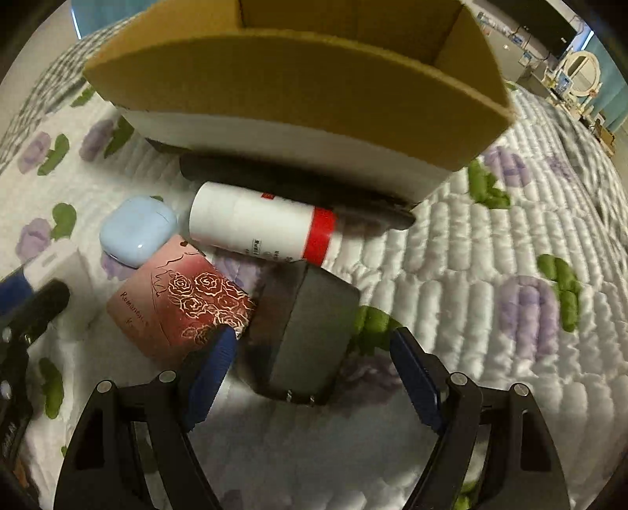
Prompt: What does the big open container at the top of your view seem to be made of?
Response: Brown and white cardboard.

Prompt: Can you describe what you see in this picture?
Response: An open cardboard box and several small items, including a white bottle with a red band, a light-blue case, a pink rose-patterned item and a dark grey block, are on a floral quilt in front of a black gripper.

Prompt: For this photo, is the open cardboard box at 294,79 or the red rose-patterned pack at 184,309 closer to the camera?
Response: the open cardboard box

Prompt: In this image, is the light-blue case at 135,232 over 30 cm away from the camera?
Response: no

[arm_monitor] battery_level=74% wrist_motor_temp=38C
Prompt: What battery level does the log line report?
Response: The log line reports a battery level of 74%.

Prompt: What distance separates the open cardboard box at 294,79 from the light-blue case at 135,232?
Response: 12.2 cm

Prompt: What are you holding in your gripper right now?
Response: Nothing; the jaws are open.

